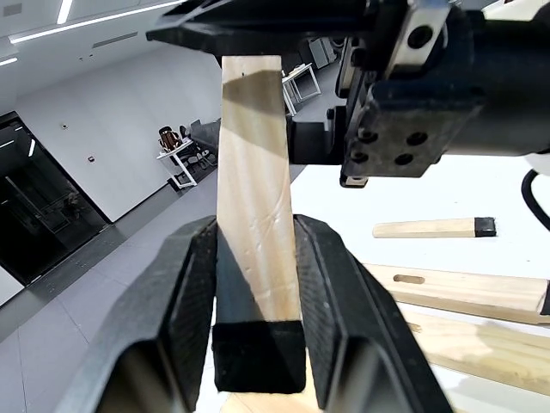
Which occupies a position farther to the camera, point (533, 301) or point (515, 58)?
point (533, 301)

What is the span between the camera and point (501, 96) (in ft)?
0.35

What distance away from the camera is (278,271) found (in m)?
0.09

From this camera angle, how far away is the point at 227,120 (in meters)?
0.11

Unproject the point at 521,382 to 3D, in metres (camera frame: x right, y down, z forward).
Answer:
(0.194, 0.129, 0.198)

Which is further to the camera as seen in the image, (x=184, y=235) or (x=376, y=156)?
(x=376, y=156)

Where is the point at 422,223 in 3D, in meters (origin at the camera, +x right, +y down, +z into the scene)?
(0.227, 0.010, 0.394)

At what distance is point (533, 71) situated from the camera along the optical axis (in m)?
0.10

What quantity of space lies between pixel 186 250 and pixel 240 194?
0.03 m

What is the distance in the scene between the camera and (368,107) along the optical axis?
10.0 centimetres

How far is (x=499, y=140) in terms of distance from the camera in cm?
12.1

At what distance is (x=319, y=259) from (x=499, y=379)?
0.25m

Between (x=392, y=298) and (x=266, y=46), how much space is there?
0.10 metres

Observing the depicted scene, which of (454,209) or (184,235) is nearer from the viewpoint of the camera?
(184,235)

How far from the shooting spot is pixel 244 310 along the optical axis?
0.276 ft

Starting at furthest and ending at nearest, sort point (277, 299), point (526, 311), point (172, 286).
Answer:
point (526, 311)
point (277, 299)
point (172, 286)

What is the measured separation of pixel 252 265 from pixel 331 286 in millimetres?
35

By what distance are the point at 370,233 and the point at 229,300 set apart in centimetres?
40.7

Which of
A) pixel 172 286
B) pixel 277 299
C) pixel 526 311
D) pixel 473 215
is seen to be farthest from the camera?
pixel 473 215

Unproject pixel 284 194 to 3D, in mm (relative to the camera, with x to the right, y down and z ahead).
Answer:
(4, -8, 97)

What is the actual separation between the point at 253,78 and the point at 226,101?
0.01 meters

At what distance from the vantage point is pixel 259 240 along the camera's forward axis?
0.09 metres

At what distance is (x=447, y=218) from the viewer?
377 mm
